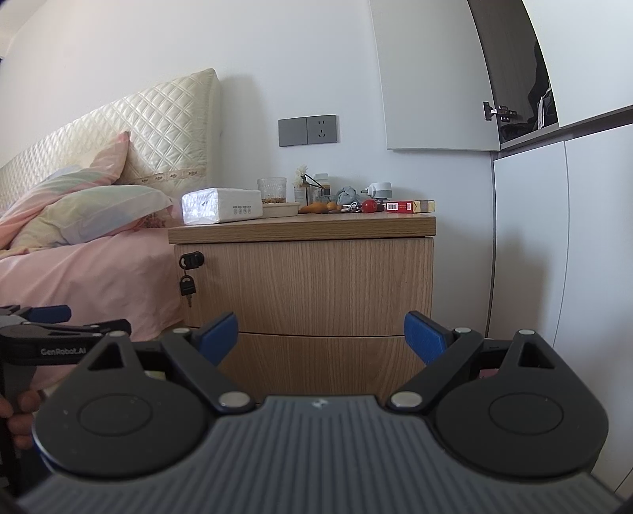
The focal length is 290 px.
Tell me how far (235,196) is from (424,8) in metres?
0.839

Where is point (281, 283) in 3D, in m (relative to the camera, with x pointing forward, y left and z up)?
(0.406, 0.056, -0.052)

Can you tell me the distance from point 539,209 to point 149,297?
2.631 ft

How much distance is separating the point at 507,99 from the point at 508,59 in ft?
0.493

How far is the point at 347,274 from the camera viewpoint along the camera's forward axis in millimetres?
390

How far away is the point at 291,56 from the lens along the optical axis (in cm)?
76.9

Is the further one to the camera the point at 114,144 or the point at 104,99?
the point at 104,99

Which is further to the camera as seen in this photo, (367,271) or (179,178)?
(179,178)

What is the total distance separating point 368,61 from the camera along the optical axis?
29.30 inches

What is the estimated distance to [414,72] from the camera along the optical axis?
0.711 meters

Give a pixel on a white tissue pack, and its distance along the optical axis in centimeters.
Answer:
(222,206), 44.7 centimeters

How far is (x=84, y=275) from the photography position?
32.3 cm

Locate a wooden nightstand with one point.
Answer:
[309, 285]

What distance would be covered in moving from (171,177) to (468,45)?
966mm

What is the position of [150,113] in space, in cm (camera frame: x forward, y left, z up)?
(71.7, 52.2, 40.2)

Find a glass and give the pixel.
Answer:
(272,190)

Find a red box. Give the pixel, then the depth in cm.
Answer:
(410, 206), 48.1 cm

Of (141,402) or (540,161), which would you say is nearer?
(141,402)

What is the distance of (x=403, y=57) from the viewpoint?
707mm

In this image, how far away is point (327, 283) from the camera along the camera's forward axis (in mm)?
396

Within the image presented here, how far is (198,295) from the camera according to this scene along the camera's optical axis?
43.1cm
